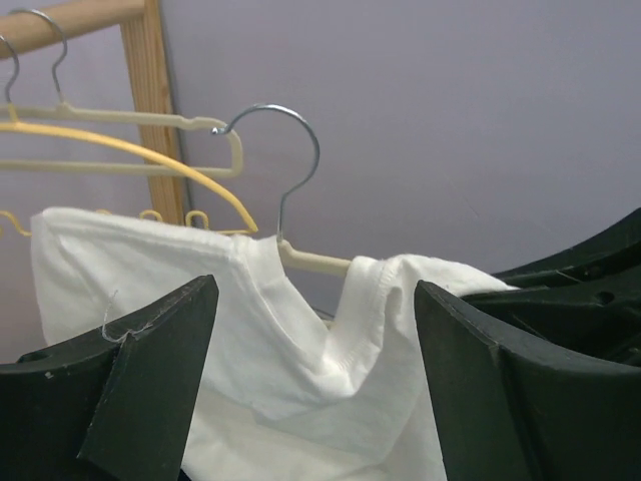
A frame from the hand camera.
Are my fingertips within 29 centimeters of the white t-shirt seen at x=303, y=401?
Yep.

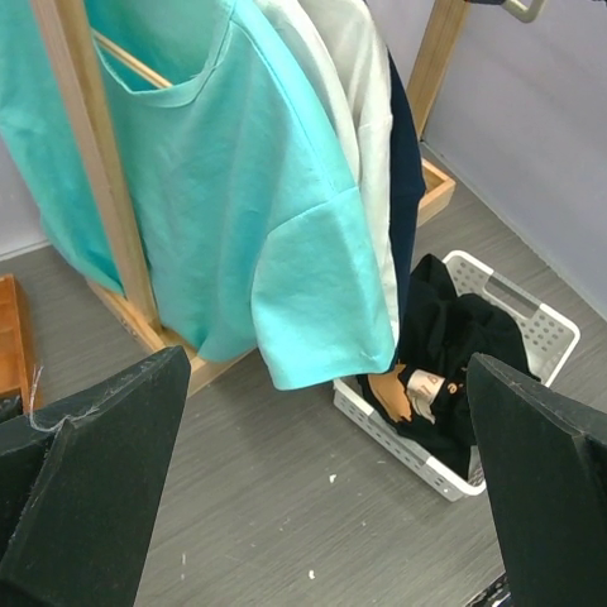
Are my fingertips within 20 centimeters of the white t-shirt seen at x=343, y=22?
Nope.

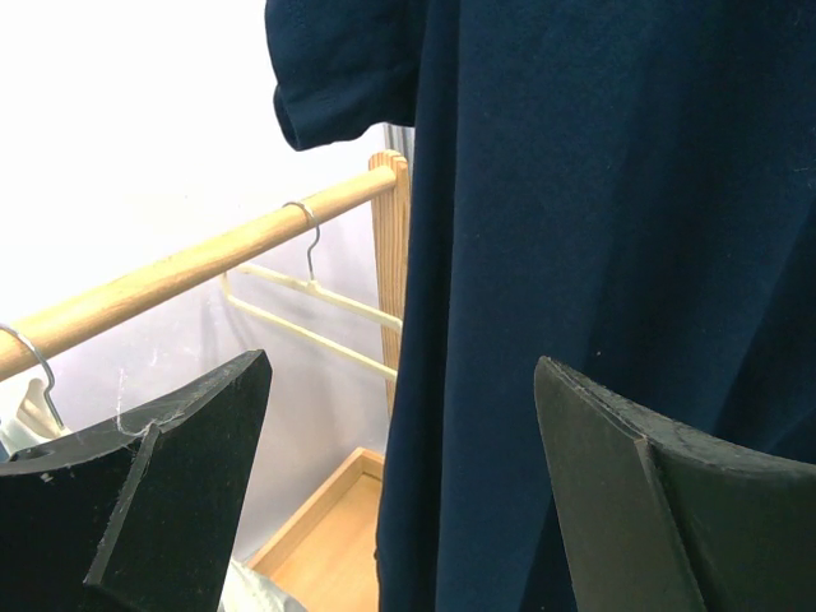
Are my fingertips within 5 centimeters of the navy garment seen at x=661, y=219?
Nope.

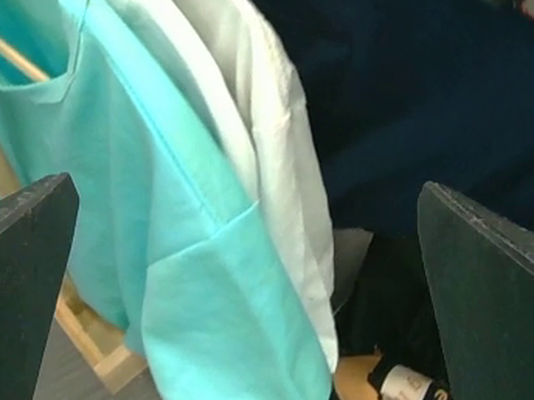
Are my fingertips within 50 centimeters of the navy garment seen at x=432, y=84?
Yep.

